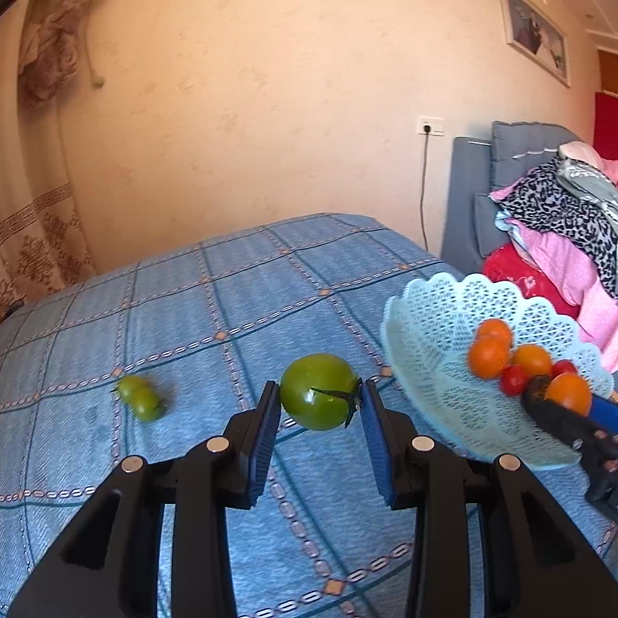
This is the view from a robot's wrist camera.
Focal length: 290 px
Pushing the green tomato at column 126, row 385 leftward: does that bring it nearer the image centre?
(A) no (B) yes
(A)
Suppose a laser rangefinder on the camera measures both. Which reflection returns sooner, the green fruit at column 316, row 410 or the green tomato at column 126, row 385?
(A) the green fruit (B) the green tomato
(A)
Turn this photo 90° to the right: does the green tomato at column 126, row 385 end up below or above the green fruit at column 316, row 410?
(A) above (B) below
(A)
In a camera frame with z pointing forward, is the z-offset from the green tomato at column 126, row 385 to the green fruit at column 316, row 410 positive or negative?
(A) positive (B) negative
(B)
